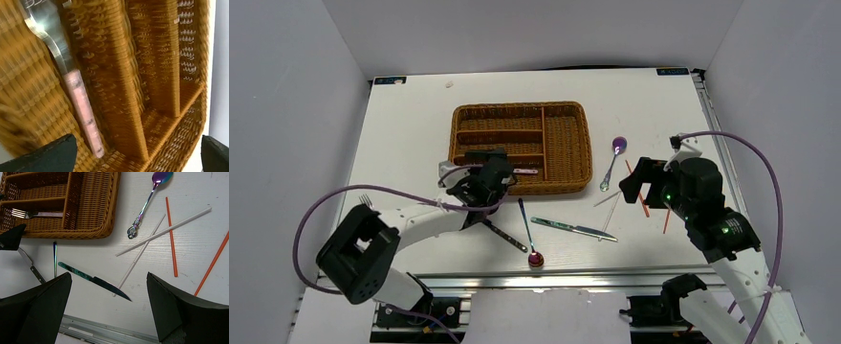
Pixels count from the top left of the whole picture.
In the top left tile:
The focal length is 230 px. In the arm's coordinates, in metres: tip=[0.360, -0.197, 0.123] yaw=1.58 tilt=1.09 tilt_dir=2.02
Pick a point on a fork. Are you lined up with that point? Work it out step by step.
Fork: at (60, 50)
Spot straight below the gripper: (41, 106)
Offset right in the picture ~ 0.021 m
Offset up in the picture ~ 0.043 m
Picture right, in the arm's axes = (cos(yaw), sin(yaw)) = (cos(1.58), sin(1.58)) = (-0.009, 1.000)
Picture up, in the arm's axes = (-sin(yaw), cos(yaw)) = (-1.000, -0.009)
Move = offset right * picture right + offset up * picture up = 0.021 * (-0.009, 1.000) + 0.043 * (-1.000, -0.009) = (-0.043, 0.021) m
Goal = tip + move = (0.360, -0.197) + (-0.043, 0.021) = (0.317, -0.176) m
Length of the move = sqrt((-0.043)**2 + 0.021**2) = 0.048 m
Lined up (within 0.02 m)? 0.048 >= 0.02, so no
